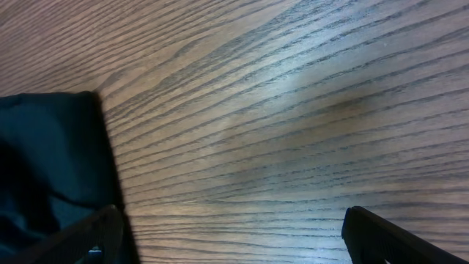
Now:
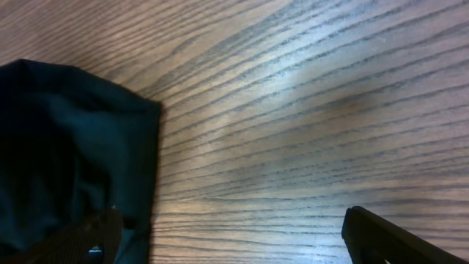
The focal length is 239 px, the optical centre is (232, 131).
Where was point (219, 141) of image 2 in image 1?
[220, 143]
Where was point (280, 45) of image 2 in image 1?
[281, 48]
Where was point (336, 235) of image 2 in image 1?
[337, 237]
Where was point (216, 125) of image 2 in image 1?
[218, 128]
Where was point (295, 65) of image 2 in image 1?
[297, 69]
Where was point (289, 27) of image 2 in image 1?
[291, 31]
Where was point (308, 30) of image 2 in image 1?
[309, 34]
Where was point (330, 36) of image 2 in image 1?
[331, 40]
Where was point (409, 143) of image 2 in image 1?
[410, 146]
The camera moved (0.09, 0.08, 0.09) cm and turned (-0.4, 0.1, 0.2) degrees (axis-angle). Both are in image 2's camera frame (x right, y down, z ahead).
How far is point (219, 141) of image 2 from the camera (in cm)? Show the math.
Match in image 1: (220, 143)
Lens distortion: small
With the camera's turn undone = (220, 143) rotated by (0.4, -0.1, -0.2) degrees = (220, 141)
Parallax in x = 220 - 219 = 1 px, too small to triangulate
Depth ≈ 17.6 cm
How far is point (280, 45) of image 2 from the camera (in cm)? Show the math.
Match in image 1: (281, 48)
Lens distortion: small
With the camera's turn undone = (281, 48) rotated by (0.4, -0.1, -0.2) degrees = (280, 46)
Parallax in y = 46 - 45 = 1 px, too small to triangulate
Depth ≈ 15.0 cm
